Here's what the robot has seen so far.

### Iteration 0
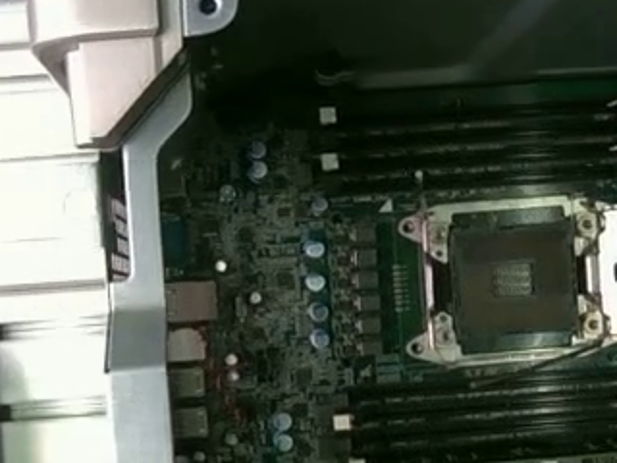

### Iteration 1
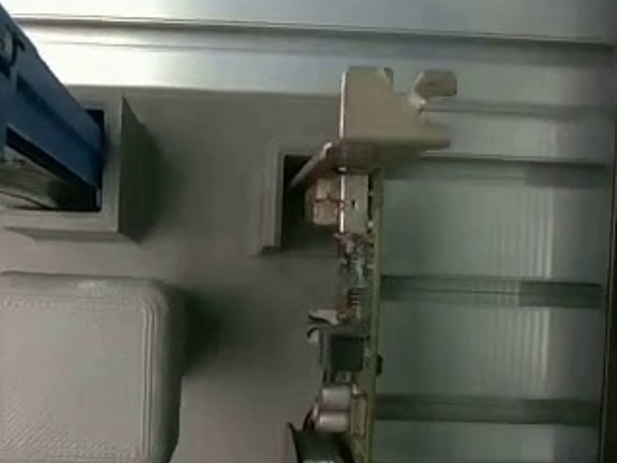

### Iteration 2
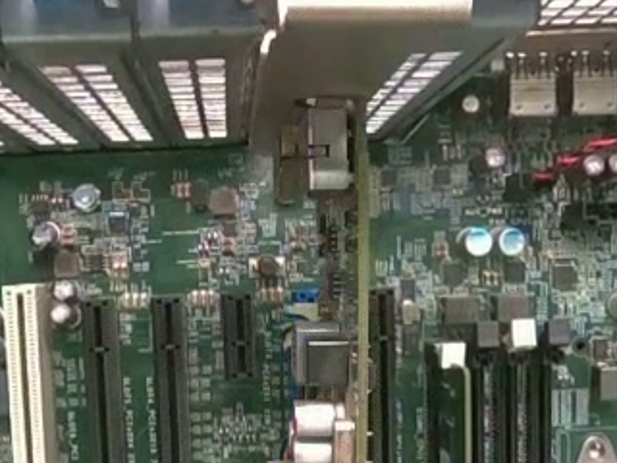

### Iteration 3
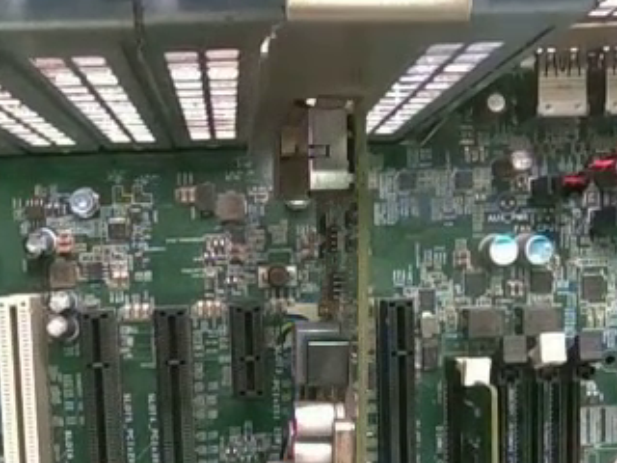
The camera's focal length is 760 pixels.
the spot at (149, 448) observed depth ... 20.6 centimetres
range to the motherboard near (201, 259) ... 21.1 centimetres
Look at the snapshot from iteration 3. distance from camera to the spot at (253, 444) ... 20.9 centimetres
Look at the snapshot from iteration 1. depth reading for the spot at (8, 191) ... 16.9 centimetres
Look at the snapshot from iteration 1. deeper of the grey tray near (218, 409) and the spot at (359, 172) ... the grey tray near (218, 409)
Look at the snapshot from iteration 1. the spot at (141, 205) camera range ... 23.6 centimetres
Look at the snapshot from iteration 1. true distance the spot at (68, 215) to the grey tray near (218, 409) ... 8.2 centimetres
